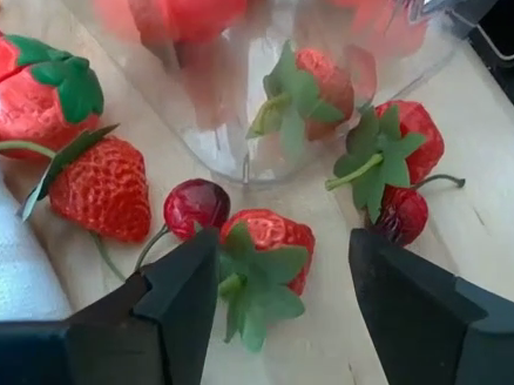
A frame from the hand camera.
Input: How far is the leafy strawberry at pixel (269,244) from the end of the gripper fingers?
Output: About 0.5 centimeters from the leafy strawberry at pixel (269,244).
